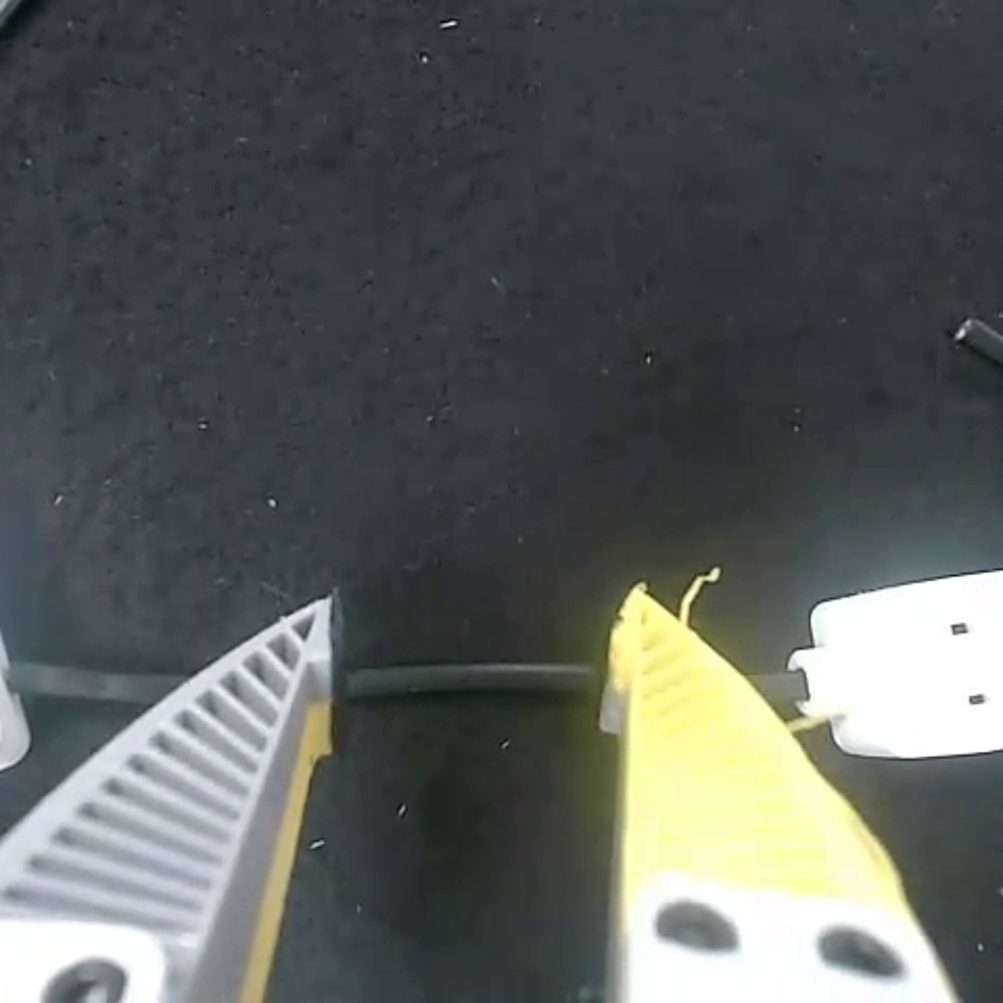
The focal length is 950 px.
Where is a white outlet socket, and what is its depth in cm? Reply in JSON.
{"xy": [970, 661], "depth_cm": 16.4}
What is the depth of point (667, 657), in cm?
12.6
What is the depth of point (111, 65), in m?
0.198
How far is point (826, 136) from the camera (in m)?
0.222
